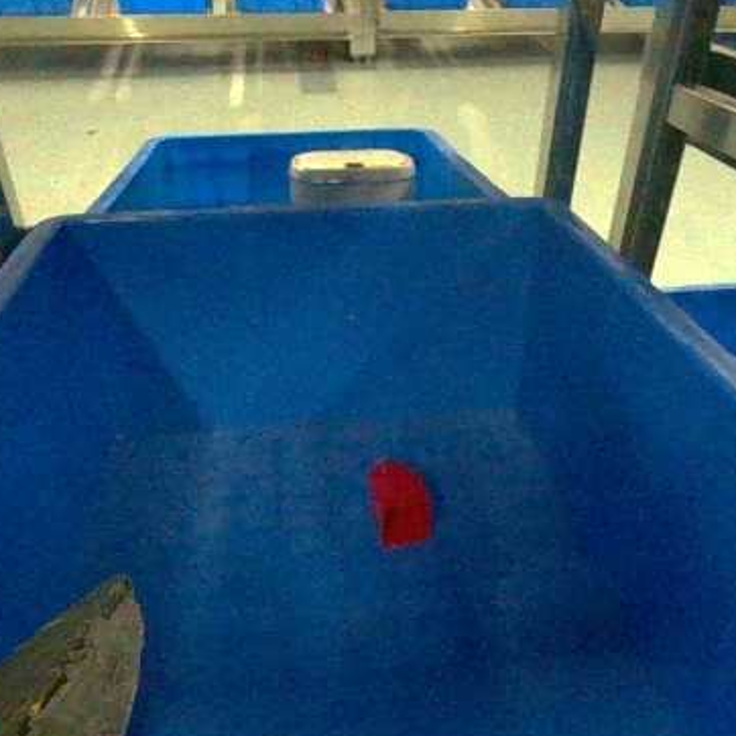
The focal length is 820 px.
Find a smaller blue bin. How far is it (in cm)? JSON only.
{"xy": [249, 163], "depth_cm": 97.0}
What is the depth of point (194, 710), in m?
0.414
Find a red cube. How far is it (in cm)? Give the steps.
Location: (401, 503)
Edges: (401, 462), (401, 547)
Apparent size = 547 - 462 = 85 px
Actual size: about 5.6 cm
Depth = focal length * actual size / apparent size = 820 * 5.6 / 85 = 54.0 cm
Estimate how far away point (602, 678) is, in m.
0.426
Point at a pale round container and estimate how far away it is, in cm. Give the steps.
Location: (350, 175)
Edges: (289, 179), (413, 175)
Apparent size = sqrt((413 - 289)^2 + (179 - 175)^2) = 124 px
Actual size: about 13.2 cm
Depth = focal length * actual size / apparent size = 820 * 13.2 / 124 = 87.3 cm
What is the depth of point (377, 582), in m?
0.493
